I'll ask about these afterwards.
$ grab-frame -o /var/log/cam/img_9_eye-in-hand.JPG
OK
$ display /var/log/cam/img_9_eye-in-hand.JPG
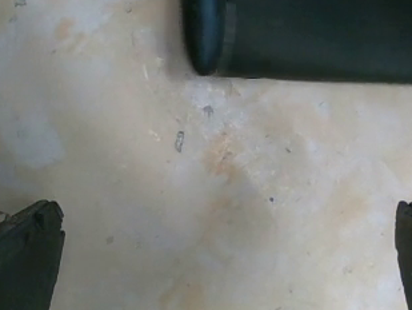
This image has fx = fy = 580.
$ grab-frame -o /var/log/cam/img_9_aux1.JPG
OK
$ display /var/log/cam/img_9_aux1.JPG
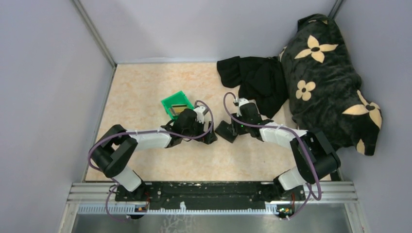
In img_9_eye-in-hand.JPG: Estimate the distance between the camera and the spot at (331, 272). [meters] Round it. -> 0.20m, roughly.
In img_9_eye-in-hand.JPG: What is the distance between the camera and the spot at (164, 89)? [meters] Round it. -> That's 0.17m.
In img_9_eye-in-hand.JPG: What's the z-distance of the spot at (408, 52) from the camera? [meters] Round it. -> I'd estimate 0.18m.
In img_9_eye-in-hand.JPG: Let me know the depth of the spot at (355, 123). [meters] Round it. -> I'd estimate 0.20m.
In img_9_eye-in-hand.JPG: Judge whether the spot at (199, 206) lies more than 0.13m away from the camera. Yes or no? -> yes
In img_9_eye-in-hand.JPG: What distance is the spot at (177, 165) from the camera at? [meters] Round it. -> 0.17m.
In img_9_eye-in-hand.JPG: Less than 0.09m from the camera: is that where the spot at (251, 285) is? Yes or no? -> no
